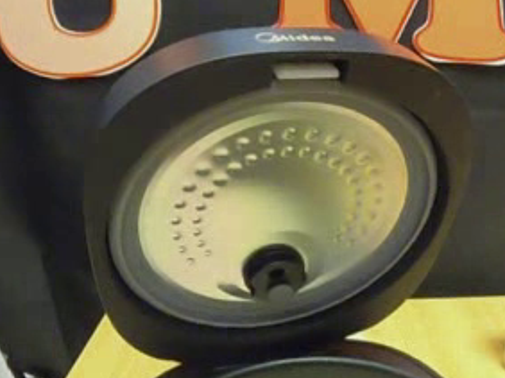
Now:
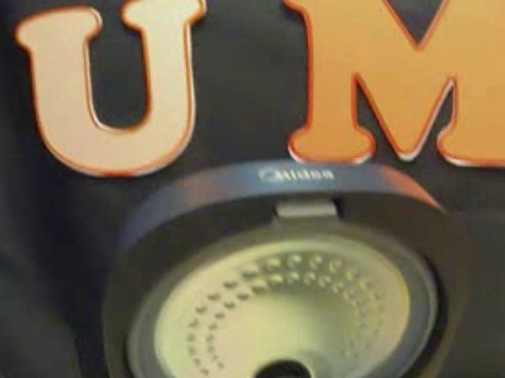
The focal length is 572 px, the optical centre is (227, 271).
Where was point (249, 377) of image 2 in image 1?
[239, 264]
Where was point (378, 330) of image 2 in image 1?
[375, 209]
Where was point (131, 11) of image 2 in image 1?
out of view
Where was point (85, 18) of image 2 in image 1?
out of view
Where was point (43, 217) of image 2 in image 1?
[3, 128]
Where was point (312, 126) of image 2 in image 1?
[283, 24]
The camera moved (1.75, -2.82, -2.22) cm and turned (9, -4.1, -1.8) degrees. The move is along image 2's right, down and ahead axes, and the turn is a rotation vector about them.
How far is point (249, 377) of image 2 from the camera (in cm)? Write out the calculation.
Same point in image 1: (239, 264)
Lens distortion: too large to triangulate
Depth by eye ≈ 38.1 cm
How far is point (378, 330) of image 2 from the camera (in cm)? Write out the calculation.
Same point in image 1: (375, 209)
Lens distortion: too large to triangulate
Depth by eye ≈ 36.1 cm
